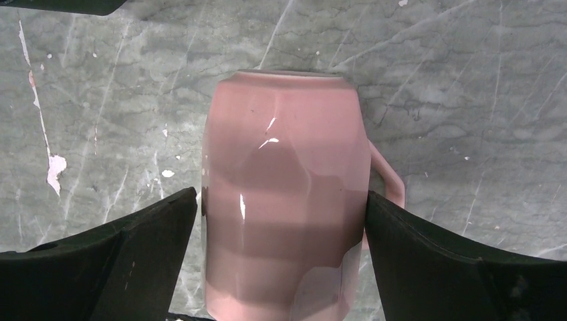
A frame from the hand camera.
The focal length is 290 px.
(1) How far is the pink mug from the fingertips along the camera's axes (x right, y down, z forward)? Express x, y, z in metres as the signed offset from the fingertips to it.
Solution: [0.006, -0.020, -0.045]
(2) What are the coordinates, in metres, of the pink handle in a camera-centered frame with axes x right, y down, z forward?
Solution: [0.065, 0.013, 0.180]
